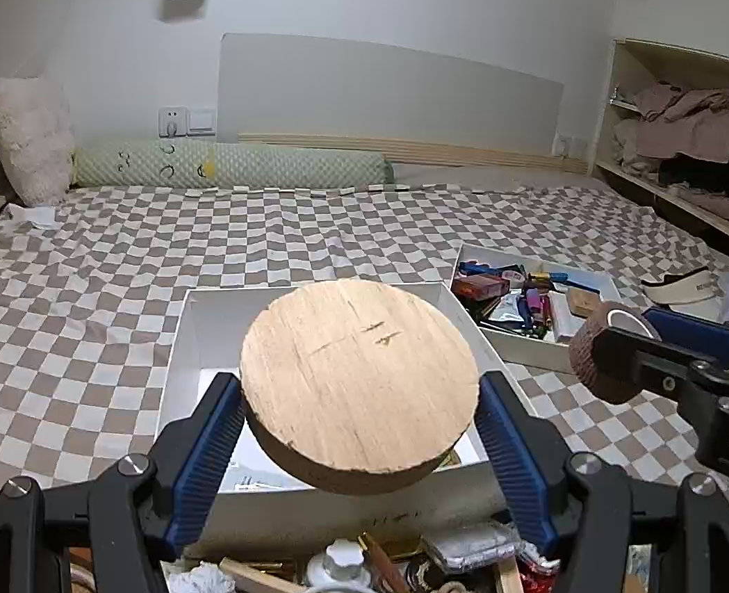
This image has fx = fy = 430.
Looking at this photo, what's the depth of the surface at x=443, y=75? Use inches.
46.5 inches
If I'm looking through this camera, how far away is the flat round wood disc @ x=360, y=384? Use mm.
108 millimeters
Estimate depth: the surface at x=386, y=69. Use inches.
44.5 inches
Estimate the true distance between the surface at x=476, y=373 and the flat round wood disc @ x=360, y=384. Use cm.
3.3 centimeters
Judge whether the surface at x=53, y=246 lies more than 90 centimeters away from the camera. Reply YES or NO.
NO
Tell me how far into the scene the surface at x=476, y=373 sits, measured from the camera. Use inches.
4.5 inches
